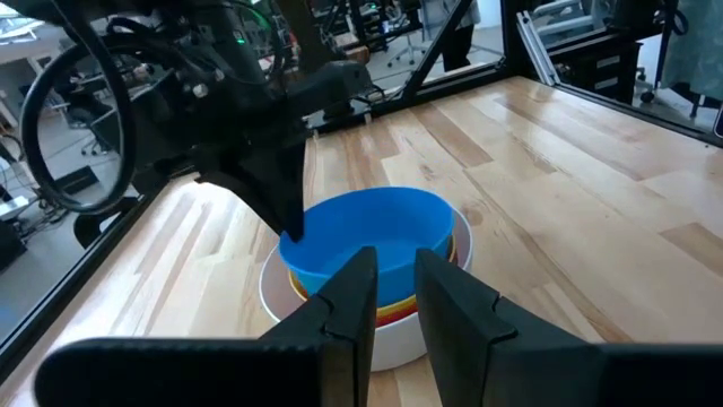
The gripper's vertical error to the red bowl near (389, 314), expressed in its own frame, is 7.4cm down.
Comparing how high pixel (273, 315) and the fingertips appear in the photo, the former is lower.
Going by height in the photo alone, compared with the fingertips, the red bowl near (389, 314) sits lower.
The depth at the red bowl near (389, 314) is 21.0cm.
